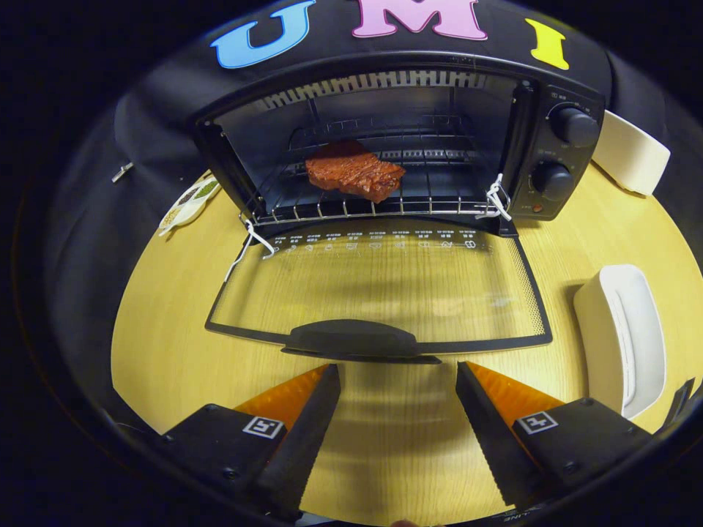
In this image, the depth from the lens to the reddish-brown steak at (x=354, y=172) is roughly 0.172 m.
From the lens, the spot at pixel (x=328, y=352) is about 0.172 m away.
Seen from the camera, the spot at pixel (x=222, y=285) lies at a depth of 0.252 m.
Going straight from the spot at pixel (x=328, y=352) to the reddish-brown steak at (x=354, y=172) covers 0.158 m.
